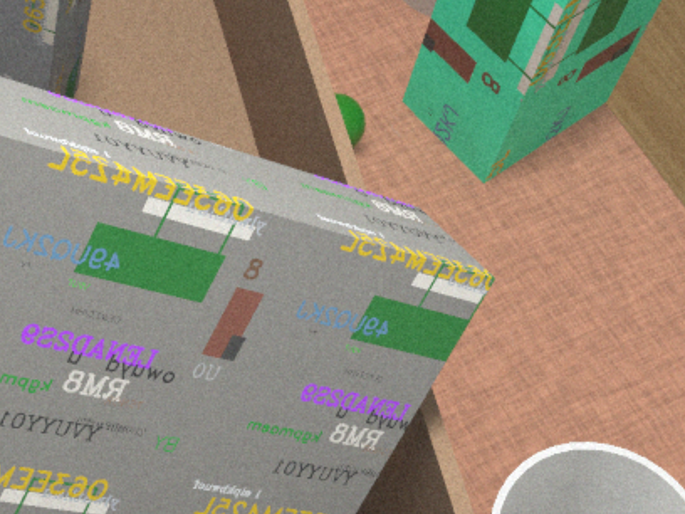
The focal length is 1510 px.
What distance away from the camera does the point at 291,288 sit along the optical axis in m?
0.497

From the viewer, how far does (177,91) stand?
79.5 cm

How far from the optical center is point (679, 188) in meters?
1.652

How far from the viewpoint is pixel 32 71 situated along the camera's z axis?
2.111 feet

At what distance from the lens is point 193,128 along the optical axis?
785 mm

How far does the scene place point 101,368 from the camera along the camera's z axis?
47.6cm

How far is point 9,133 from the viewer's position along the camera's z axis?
422 mm
